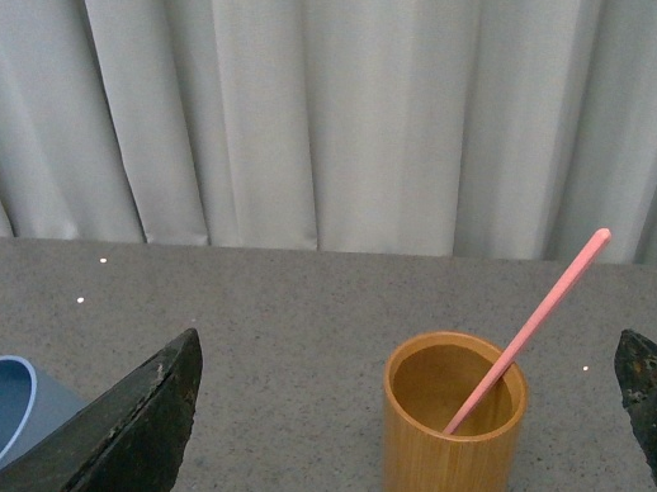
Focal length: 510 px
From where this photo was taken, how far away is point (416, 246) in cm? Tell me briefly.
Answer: The depth of point (416, 246) is 61.8 cm.
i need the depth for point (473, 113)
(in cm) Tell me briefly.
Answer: The distance from the camera to point (473, 113) is 56.7 cm.
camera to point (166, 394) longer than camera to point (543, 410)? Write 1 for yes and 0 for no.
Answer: 0
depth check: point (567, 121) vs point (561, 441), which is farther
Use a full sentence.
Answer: In terms of distance to the camera, between point (567, 121) and point (561, 441) the larger belongs to point (567, 121).
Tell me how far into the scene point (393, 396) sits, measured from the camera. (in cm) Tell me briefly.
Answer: Point (393, 396) has a depth from the camera of 28.3 cm.
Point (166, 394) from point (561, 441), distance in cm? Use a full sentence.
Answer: Measured in 3D, the distance from point (166, 394) to point (561, 441) is 39.7 cm.
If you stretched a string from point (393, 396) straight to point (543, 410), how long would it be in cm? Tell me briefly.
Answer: As the crow flies, point (393, 396) to point (543, 410) is 20.8 cm.
